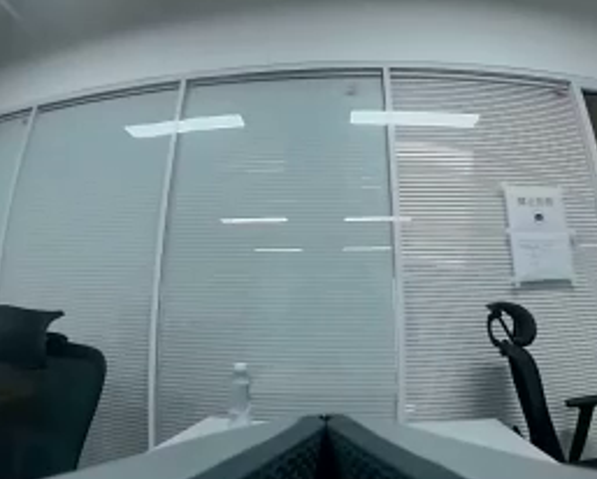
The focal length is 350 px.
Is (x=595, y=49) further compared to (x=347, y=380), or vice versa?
(x=595, y=49)

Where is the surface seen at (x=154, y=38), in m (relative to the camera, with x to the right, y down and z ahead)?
(-0.905, -1.252, 1.953)

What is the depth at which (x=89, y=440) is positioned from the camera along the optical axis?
142.1cm

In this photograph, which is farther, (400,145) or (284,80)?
(284,80)

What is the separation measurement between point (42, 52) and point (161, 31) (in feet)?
3.299

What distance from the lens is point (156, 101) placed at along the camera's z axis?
182.3 centimetres

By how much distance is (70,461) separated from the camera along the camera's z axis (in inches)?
26.83

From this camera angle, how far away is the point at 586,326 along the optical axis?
1.277m

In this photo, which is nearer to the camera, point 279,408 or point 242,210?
point 279,408

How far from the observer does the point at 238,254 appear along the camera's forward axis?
1.552 m

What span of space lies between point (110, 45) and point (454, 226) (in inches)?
91.74

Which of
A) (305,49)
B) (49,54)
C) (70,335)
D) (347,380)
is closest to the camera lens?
(347,380)

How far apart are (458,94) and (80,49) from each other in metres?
2.395

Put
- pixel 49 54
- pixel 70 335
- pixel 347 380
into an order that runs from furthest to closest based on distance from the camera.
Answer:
pixel 49 54, pixel 70 335, pixel 347 380

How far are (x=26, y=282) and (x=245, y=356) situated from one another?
51.37 inches

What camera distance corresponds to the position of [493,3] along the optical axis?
1.734 m

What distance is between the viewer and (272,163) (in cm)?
163.8

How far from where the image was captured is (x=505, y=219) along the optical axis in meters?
1.443

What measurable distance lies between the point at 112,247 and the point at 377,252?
126.9 cm

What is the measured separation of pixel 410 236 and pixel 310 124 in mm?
722

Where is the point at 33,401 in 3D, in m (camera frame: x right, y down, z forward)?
(-0.704, 0.418, 0.757)

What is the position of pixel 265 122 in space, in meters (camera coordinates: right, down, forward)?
(-0.165, -0.586, 1.701)

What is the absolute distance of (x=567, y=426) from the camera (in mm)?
1184
